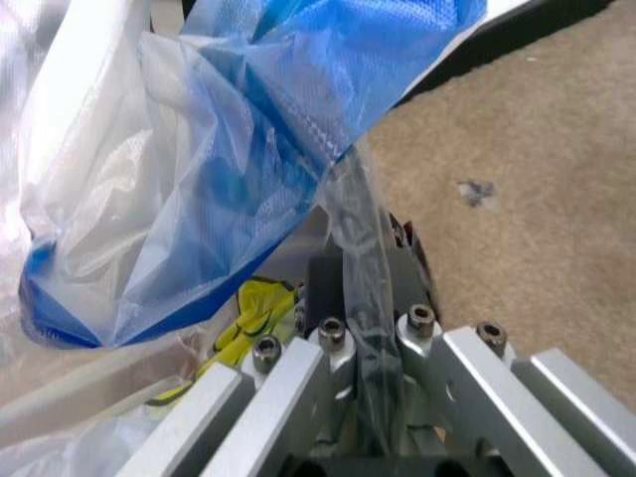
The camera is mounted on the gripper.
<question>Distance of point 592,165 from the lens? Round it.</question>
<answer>14 inches</answer>
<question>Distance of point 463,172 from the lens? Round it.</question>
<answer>16 inches</answer>
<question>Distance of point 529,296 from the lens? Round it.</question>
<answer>13 inches</answer>
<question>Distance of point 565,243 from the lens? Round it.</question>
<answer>14 inches</answer>
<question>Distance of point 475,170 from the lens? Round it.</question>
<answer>16 inches</answer>
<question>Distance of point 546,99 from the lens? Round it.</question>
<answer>16 inches</answer>
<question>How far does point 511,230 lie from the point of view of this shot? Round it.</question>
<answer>15 inches</answer>
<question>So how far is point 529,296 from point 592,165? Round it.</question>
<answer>6 inches</answer>
